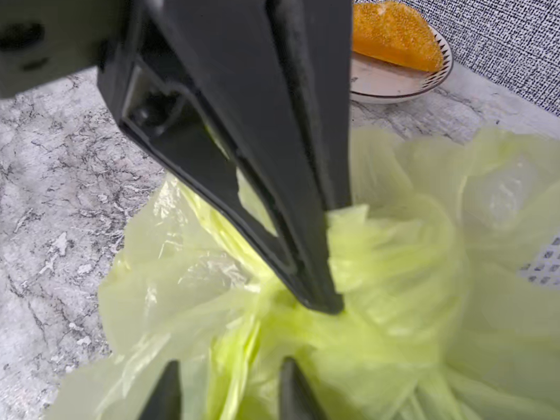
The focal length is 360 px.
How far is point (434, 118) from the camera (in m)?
0.467
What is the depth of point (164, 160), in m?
0.109
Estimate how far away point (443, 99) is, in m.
0.487
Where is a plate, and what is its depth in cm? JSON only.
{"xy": [383, 83], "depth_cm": 50.1}
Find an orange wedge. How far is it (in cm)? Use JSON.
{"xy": [394, 37], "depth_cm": 47.5}
